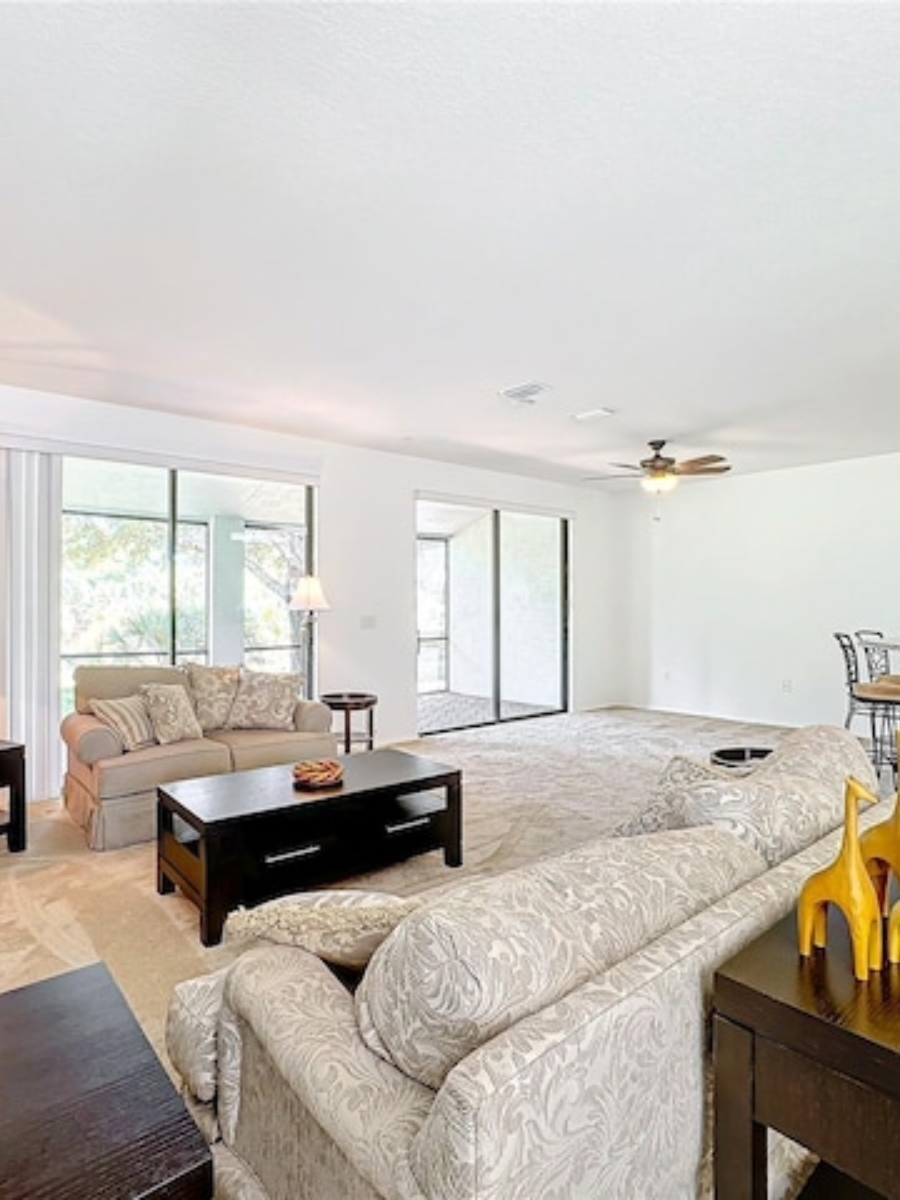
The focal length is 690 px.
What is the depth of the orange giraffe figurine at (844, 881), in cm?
108.1
